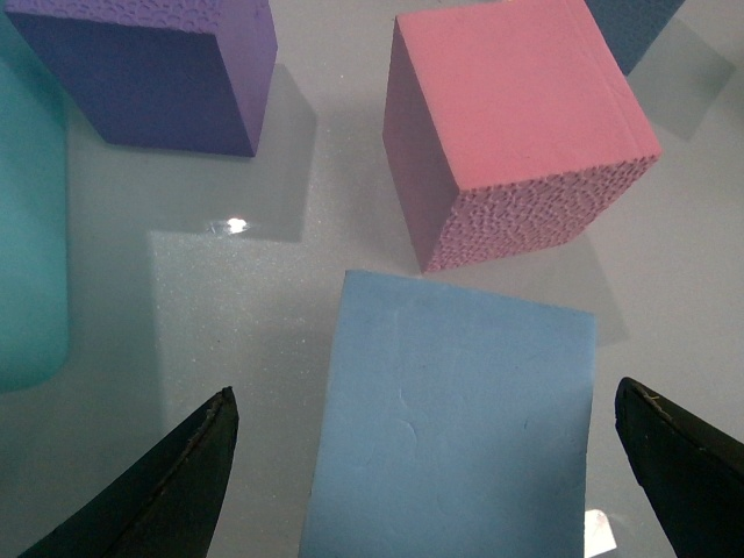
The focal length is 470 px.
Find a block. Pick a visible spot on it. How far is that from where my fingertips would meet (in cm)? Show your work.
Where the fingertips would meet: pixel (412, 383), depth ≈ 10.2 cm
Block: pixel (448, 420), depth ≈ 9.6 cm
Forward = object depth − fingertip depth = 9.6 − 10.2 = -0.6 cm
Right of the fingertips ≈ 0.7 cm
Down from the fingertips ≈ 0.6 cm
Straight-line distance = √(forward² + right² + down²) = √((-0.6)² + 0.7² + 0.6²) = 1.1 cm
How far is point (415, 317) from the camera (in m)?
0.103
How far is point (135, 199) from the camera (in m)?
0.180
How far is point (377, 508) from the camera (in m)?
0.089
